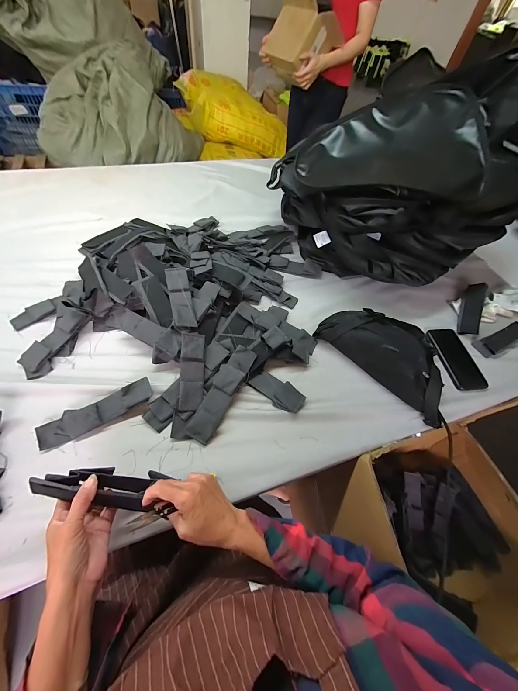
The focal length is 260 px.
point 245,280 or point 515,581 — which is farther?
point 515,581

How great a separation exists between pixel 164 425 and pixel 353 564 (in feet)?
1.174

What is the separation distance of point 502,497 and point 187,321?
967 mm

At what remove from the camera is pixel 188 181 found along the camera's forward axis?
0.984 meters

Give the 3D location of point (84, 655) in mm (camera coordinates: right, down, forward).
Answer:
(-188, 336, 280)

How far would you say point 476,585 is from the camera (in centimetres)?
73.0

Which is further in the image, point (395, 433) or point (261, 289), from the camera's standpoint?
point (261, 289)

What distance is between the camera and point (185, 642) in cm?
24.5

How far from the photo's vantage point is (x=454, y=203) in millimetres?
565

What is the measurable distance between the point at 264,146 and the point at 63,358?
216.4 centimetres

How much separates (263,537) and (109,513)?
0.231 metres

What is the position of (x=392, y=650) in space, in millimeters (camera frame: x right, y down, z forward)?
(103, 235, 199)

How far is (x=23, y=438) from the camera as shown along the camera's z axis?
0.450 m

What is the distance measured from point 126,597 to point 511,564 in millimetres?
969

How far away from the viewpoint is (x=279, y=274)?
711 mm

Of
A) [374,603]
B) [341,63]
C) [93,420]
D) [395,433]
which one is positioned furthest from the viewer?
[341,63]

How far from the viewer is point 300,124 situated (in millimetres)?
1446

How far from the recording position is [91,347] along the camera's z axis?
0.558 m

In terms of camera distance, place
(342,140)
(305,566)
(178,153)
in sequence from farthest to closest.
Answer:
(178,153) > (342,140) > (305,566)

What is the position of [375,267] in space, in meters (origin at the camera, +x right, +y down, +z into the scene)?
(0.286, -0.193, 0.635)

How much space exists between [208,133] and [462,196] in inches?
76.80

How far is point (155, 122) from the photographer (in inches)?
59.77
